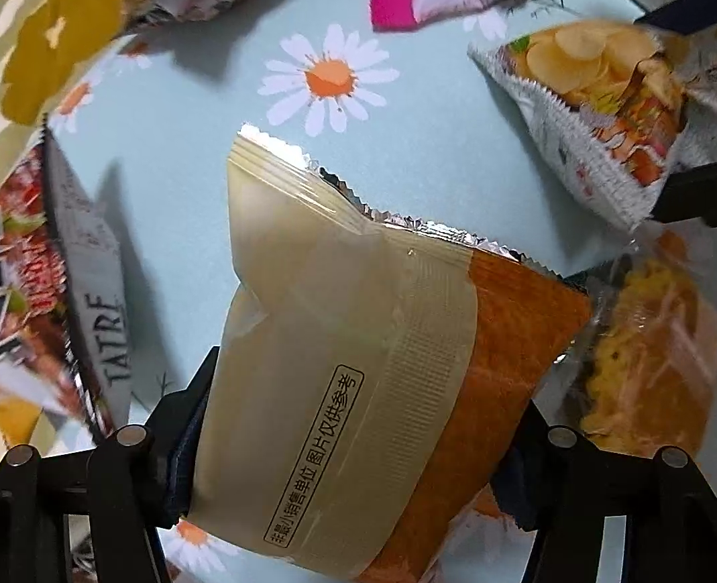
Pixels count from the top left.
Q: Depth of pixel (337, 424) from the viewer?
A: 74 millimetres
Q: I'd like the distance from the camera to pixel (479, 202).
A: 166 millimetres
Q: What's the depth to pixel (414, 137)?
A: 168 millimetres
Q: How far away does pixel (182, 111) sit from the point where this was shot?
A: 173 millimetres
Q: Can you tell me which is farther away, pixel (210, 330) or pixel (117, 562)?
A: Pixel (210, 330)
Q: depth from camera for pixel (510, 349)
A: 77 millimetres
